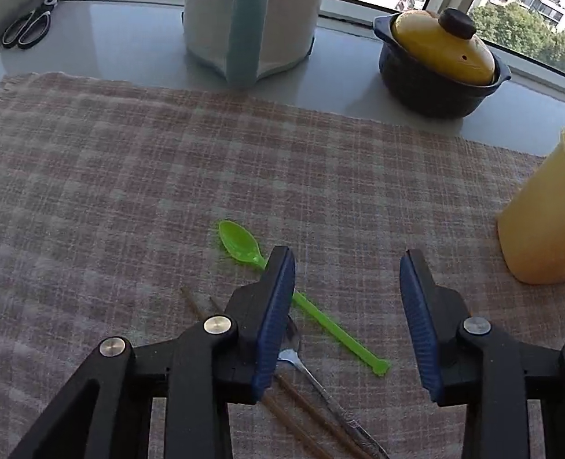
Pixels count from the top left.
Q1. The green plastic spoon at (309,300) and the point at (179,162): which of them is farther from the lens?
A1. The point at (179,162) is deeper.

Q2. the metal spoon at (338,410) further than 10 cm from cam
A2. Yes

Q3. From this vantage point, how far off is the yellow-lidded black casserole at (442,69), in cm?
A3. About 33.9 cm from the camera.

